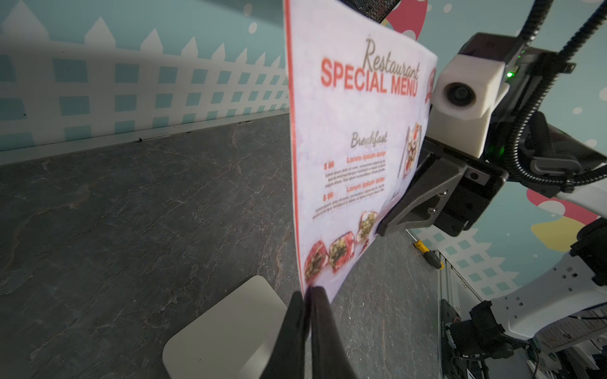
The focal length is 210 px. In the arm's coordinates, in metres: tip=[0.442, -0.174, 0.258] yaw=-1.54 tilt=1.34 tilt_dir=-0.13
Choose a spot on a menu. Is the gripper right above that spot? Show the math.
Menu: at (361, 71)
Where the gripper would land: (185, 377)
Error right in the image ~ -0.026 m (measured parallel to the ground, though from here the point appears right of the landing spot)
Error up in the image ~ 0.048 m
Image right, in the arm's axes = (cos(yaw), sin(yaw)) = (cos(-1.54), sin(-1.54)) = (0.031, -1.000)
Image up, in the arm's axes = (-sin(yaw), cos(yaw)) = (1.000, 0.031)
Move = error right * image right + error up * image up = -0.026 * (0.031, -1.000) + 0.048 * (1.000, 0.031) = (0.047, 0.027) m
Goal = tip + move = (0.442, -0.174) + (0.047, 0.027) = (0.489, -0.147) m
Distance to move = sqrt(0.047**2 + 0.027**2) = 0.054 m
Lined up (within 0.02 m)? 0.054 >= 0.02, so no
